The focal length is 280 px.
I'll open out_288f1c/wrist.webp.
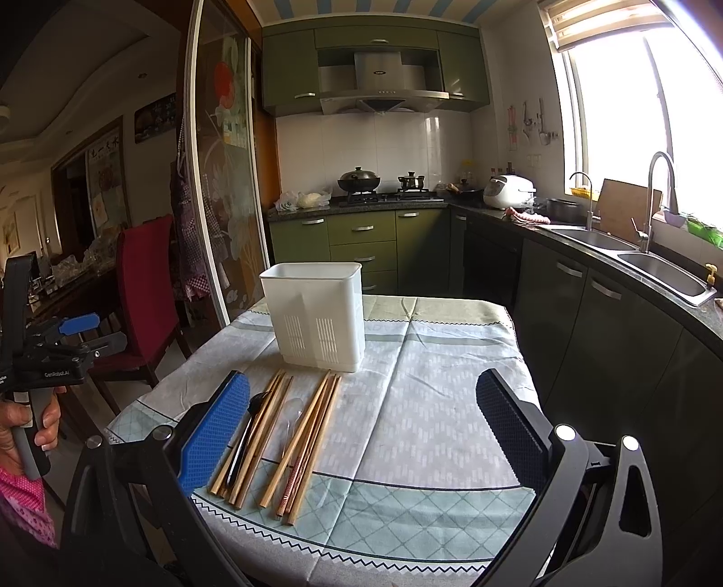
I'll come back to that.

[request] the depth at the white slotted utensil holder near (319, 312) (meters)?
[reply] Approx. 0.38m.
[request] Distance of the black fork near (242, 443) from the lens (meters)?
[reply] Approx. 0.29m.
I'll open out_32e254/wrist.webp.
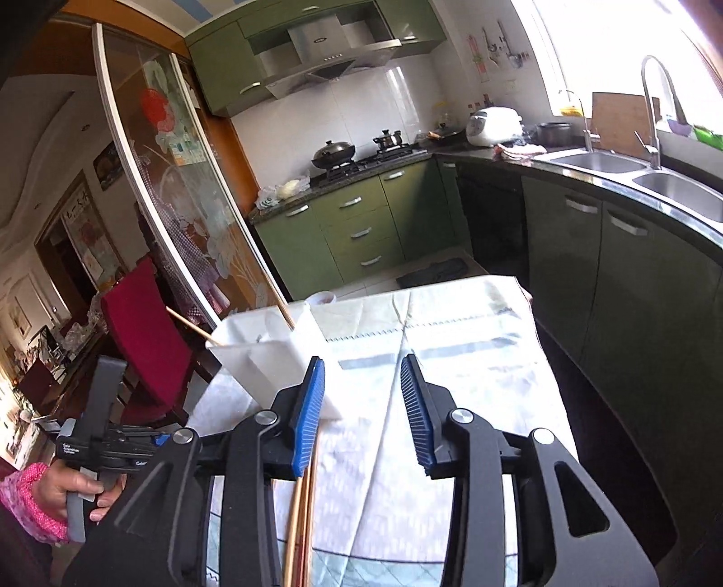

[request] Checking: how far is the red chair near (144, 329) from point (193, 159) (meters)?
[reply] Approx. 0.91m.
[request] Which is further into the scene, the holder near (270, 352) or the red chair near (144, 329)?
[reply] The red chair.
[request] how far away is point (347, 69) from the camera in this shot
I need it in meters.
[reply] Approx. 1.50m.
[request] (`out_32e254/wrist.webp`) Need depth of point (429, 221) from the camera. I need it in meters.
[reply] Approx. 1.83m.
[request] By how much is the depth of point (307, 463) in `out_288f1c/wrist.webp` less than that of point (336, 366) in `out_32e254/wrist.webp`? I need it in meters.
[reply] 0.08m.
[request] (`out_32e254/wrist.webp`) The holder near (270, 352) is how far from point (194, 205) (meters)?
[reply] Approx. 1.18m.
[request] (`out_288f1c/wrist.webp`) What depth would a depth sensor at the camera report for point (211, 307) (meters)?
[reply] Approx. 1.48m.
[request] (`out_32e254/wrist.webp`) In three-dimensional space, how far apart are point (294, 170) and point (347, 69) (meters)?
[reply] Approx. 0.92m.
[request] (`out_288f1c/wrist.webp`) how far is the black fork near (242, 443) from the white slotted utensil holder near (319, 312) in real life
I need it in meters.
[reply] Approx. 0.21m.
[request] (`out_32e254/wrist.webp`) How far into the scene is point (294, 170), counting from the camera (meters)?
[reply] Approx. 2.03m.
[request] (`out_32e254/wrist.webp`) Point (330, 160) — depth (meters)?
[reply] Approx. 1.72m.
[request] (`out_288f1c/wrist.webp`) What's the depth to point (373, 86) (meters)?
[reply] Approx. 1.64m.
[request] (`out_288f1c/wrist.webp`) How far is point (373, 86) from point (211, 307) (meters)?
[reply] Approx. 1.91m.
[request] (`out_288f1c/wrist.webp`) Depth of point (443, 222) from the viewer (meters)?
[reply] Approx. 1.87m.
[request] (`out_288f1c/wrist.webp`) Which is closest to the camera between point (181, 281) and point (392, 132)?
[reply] Point (181, 281).
